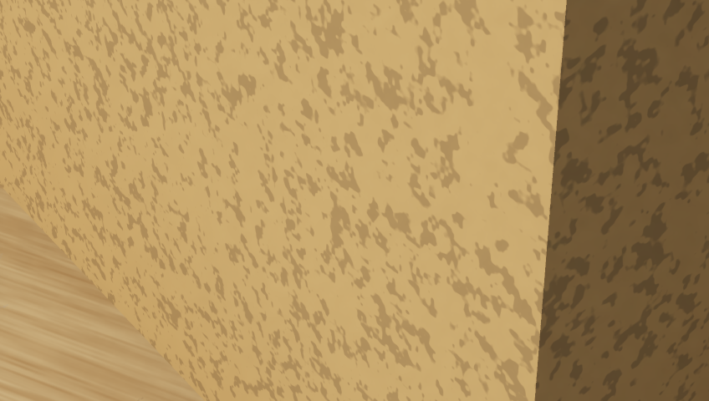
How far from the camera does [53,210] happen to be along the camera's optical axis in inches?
14.58

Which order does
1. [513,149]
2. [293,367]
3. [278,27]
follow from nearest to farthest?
[513,149], [278,27], [293,367]

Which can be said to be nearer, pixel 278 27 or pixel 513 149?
pixel 513 149

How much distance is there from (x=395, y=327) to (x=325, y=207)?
2.5cm

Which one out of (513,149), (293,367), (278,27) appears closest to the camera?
(513,149)

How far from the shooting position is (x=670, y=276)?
0.214 m

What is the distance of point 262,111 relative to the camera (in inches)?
9.72

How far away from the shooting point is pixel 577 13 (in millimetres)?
171

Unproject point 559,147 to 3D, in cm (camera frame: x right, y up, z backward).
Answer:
(2.7, 0.7, -18.1)

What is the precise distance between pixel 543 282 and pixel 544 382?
0.020m

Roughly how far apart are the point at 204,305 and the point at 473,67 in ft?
0.433

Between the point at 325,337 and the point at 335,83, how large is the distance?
59 millimetres

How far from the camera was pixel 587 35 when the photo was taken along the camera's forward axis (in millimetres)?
174

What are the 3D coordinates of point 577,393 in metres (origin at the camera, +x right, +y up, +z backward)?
(0.035, -0.030, -0.213)

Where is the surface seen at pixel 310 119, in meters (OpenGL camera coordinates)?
(-0.008, 0.014, -0.233)

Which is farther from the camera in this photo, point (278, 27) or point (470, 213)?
point (278, 27)

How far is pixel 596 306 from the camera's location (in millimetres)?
205

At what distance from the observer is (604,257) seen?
200mm

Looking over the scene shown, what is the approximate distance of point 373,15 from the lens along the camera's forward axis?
0.205m

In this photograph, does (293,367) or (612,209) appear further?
(293,367)

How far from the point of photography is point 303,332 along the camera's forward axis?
266 mm

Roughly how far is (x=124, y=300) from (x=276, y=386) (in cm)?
7.5
